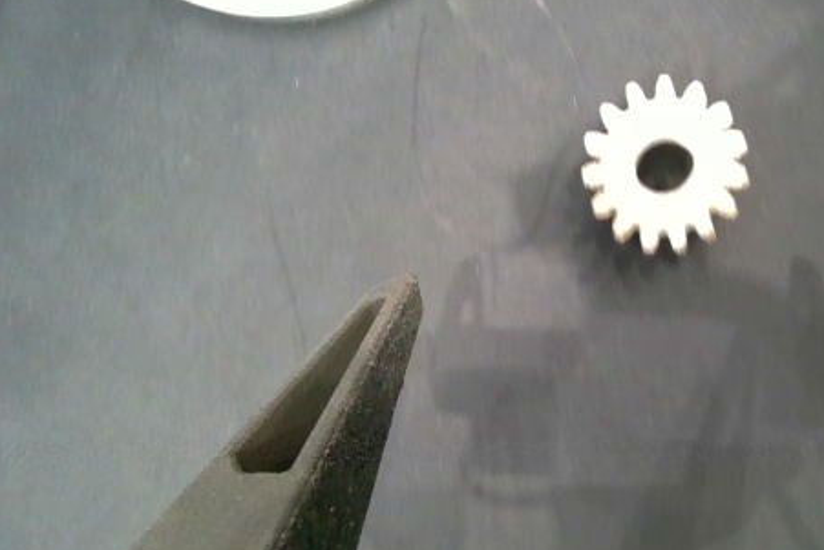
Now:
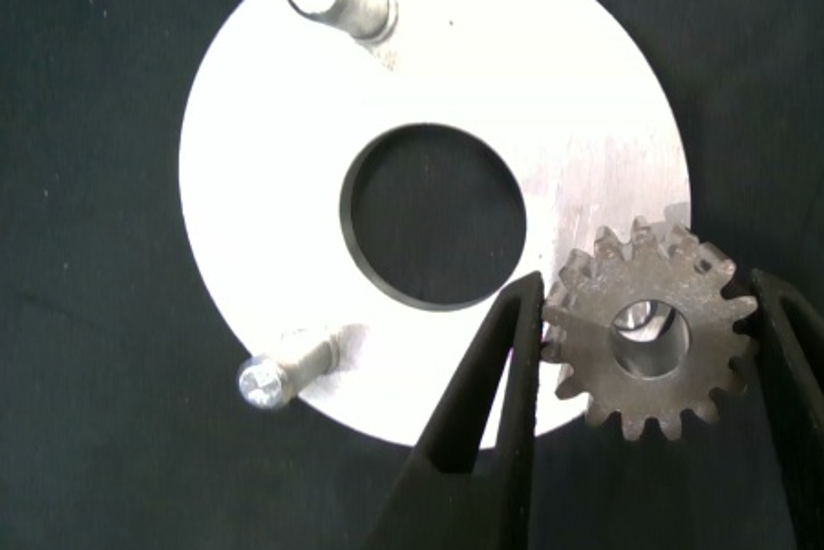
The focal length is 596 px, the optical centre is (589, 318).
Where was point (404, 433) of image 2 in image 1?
[227, 1]
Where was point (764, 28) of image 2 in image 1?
out of view
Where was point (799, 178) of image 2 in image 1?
out of view
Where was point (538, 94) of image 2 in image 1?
out of view
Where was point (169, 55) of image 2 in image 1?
out of view
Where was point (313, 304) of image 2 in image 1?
out of view
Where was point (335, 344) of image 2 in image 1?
out of view
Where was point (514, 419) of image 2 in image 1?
on the gripper
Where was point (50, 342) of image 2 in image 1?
out of view
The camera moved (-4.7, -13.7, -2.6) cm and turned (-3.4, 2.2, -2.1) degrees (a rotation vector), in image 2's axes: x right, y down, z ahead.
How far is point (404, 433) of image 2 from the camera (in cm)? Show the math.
Match in image 1: (227, 1)
Lens distortion: small
With the camera's turn undone = (227, 1) rotated by (3.4, -2.2, 2.1) degrees = (195, -69)
Disparity in y = -69 - 433 = -502 px
Pixels from centre = -69 - 318 = -387 px
Depth = (focal length * move down - pixels from centre * move ahead) / disparity = (596 * (-13.7) - (-387) * (-2.6)) / (-502) = (-8165.2 - 1006.2) / (-502) = -9171.4 / (-502) = 18.3 cm
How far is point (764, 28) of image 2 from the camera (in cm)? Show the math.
Match in image 1: out of view, so can't triangulate
Depth: about 15.0 cm
